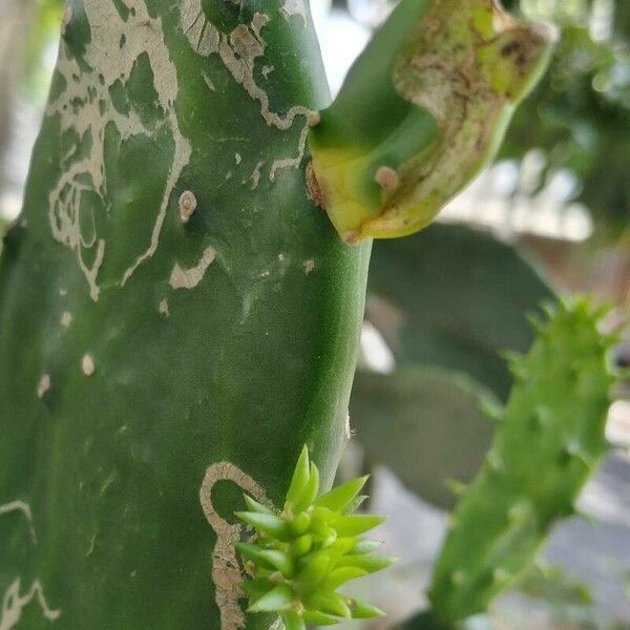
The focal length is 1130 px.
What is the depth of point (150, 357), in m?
0.225
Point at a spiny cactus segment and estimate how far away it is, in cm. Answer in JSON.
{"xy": [530, 462], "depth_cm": 35.6}
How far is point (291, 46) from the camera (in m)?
0.214
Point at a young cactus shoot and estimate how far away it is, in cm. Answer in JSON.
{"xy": [310, 551], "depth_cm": 19.9}
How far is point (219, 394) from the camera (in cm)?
21.5
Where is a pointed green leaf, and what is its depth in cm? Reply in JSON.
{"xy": [366, 562], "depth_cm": 20.2}
